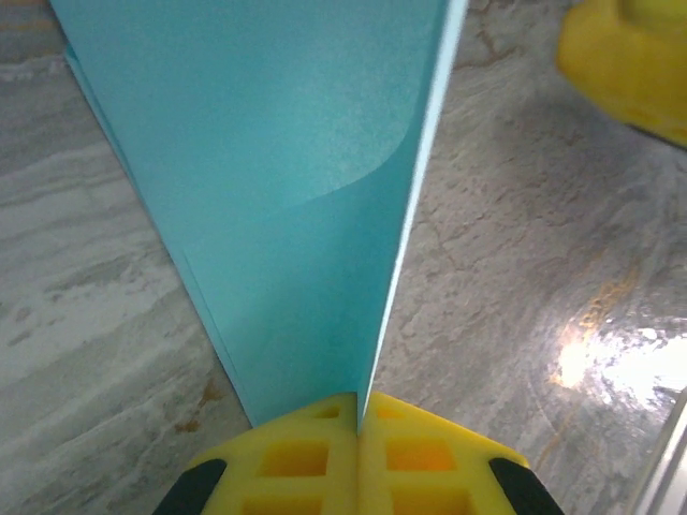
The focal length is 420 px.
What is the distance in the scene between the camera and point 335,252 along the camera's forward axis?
10.4 centimetres

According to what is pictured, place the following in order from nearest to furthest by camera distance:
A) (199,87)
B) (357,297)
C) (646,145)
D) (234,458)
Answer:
(234,458) → (199,87) → (357,297) → (646,145)

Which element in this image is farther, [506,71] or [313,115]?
[506,71]

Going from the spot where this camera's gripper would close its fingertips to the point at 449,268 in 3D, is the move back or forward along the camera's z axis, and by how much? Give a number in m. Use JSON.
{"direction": "forward", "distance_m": 0.032}

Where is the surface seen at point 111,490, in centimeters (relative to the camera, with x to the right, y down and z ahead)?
(-4.5, 4.4, 7.9)

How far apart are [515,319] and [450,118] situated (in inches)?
2.73

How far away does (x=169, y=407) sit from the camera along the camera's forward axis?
0.276 feet

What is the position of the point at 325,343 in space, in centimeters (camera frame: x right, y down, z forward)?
(-0.6, 2.1, 10.2)

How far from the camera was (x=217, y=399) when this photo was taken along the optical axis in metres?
0.089

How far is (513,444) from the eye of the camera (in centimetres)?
14.2

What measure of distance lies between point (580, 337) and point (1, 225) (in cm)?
17.8

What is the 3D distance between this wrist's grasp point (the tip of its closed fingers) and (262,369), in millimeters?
23

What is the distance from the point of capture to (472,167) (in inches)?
5.09

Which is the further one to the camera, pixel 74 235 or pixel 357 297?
pixel 357 297

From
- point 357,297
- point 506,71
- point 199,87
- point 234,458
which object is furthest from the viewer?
point 506,71

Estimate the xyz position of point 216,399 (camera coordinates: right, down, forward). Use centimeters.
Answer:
(-2.8, 3.0, 8.9)

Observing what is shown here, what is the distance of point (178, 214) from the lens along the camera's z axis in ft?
0.280

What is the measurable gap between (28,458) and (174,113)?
6.8 centimetres

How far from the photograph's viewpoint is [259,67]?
0.092 meters

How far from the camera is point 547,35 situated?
0.149 m

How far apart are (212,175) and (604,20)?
101 millimetres

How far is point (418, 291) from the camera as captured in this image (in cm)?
11.8

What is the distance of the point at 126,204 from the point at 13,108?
0.074ft

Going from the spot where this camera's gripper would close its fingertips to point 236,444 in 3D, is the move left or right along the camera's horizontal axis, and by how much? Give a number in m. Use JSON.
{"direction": "left", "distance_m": 0.019}

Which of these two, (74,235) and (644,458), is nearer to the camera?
(74,235)

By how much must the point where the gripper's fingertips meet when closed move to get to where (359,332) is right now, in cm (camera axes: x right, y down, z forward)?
(0.1, -1.6, 1.4)

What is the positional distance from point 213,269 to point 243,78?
4.2cm
